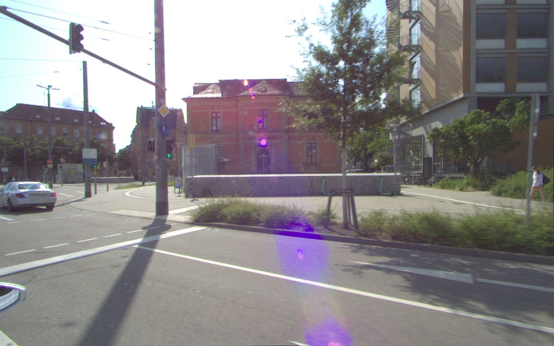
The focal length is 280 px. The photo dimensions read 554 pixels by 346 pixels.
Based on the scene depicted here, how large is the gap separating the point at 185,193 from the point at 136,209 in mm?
5794

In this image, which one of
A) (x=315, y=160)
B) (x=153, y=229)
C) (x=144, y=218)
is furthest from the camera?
(x=315, y=160)

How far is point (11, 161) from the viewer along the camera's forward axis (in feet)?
228

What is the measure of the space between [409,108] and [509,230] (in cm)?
322

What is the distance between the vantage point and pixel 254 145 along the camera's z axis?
3576 centimetres

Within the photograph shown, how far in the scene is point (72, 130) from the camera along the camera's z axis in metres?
78.2

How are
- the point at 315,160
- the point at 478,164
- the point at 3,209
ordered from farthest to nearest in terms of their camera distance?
the point at 315,160 → the point at 478,164 → the point at 3,209

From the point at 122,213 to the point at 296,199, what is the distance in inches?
342

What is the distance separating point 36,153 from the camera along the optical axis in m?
68.0

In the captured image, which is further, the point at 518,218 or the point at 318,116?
the point at 318,116

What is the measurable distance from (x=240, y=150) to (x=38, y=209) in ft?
75.8

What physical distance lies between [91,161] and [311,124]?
69.6ft

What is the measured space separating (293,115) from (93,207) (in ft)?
43.5

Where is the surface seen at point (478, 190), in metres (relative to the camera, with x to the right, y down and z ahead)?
(14.36, 0.82, 20.21)

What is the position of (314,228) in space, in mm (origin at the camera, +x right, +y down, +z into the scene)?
(1086, 1402, 8166)

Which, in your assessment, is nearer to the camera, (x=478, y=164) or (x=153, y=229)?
(x=153, y=229)

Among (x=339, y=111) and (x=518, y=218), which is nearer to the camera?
(x=518, y=218)

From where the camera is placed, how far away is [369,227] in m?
7.51

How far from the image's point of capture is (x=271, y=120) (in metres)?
35.8

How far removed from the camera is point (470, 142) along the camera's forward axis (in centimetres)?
2230

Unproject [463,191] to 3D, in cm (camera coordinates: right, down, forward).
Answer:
(1328, 88, 2024)

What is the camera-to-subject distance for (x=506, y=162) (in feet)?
76.2

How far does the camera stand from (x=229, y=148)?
36747 mm
